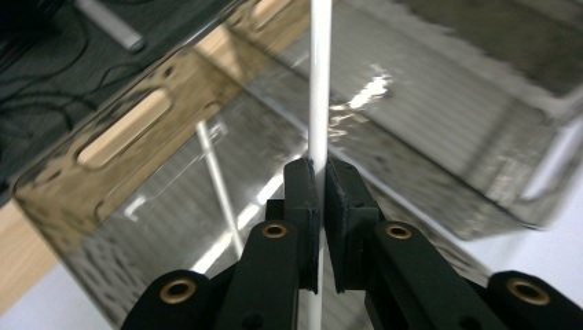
Please report the distance between the lens and the white chopstick at column 319, row 103.
9.2 cm

What depth does the camera see the spot at column 519, row 30 at?
24.0 cm

Estimate the camera's range to the spot at column 374, row 13.
31.7 cm

Which lies at the greater depth: the spot at column 563, row 30 or the spot at column 546, row 161?
the spot at column 546, row 161

How far away does the spot at column 479, row 40 sit from the point where this was shot?
27.2 cm

In terms of depth, which comes first from the camera: the spot at column 197, row 124 or the spot at column 312, row 193?
the spot at column 312, row 193

